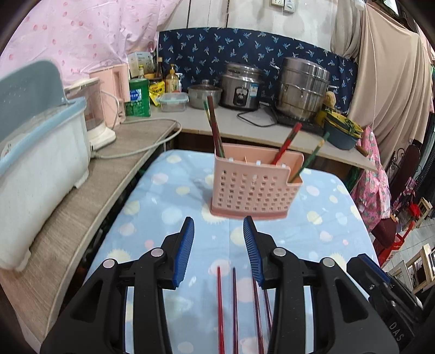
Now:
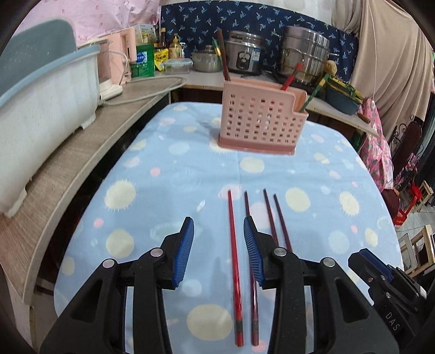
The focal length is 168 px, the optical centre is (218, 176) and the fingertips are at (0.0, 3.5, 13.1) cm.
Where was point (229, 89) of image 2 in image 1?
[221, 166]
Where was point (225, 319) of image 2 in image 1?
out of view
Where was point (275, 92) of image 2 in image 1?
[269, 168]
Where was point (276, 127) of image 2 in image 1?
[269, 198]
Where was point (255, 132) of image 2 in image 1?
[247, 203]
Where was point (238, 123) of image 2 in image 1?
[229, 196]
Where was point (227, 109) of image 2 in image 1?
[219, 183]
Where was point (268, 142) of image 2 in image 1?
[260, 210]
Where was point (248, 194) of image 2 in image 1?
[236, 270]
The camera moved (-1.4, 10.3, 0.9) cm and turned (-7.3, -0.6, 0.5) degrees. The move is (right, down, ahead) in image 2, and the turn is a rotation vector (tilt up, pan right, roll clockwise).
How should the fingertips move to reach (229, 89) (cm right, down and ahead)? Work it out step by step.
In image 1: (221, 166)
Lens distortion: too large to triangulate
Depth ≈ 27.5 cm
Right of the camera ≈ 2.1 cm
Down from the camera ≈ -15.7 cm
Offset = (right, down, depth) - fingertips = (2.1, -15.7, 27.5) - (0.0, 3.5, 13.1) = (2.1, -19.2, 14.4) cm
Between the fingers? no
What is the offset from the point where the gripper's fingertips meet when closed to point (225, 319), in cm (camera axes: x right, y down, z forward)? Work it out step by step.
In image 1: out of view, so can't triangulate
Depth ≈ 14.5 cm
Right of the camera ≈ 0.9 cm
Down from the camera ≈ 16.9 cm
Offset = (right, down, depth) - fingertips = (0.9, 16.9, 14.5) - (0.0, 3.5, 13.1) = (0.9, 13.4, 1.4) cm
Between the fingers? no
